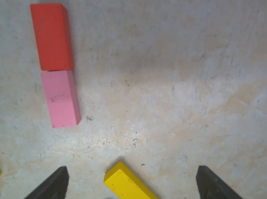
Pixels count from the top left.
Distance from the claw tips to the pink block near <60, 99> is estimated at 10.4 cm.
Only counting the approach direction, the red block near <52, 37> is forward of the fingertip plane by 7.9 cm.
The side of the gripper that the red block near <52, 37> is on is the left.
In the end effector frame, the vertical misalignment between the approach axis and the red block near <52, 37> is 7.1 cm up.
